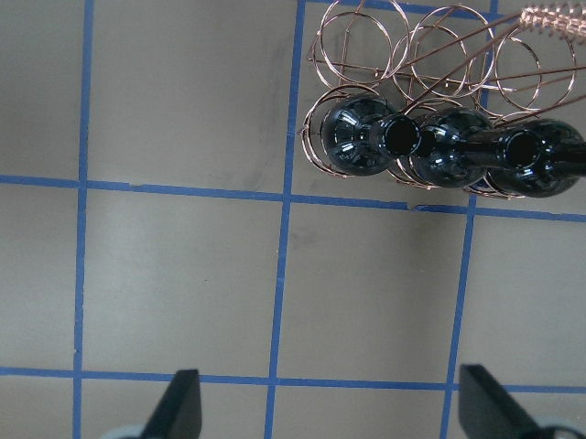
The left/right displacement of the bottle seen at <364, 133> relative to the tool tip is 4 cm to the right.
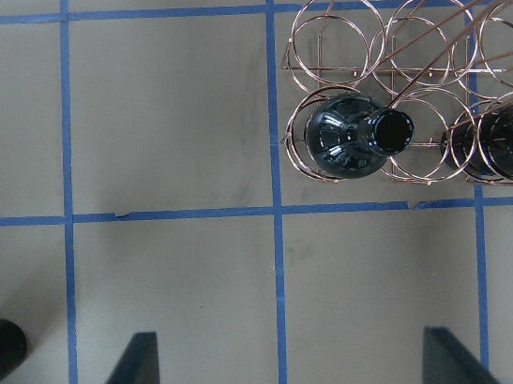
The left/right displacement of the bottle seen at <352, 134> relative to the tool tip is 6 cm to the right.
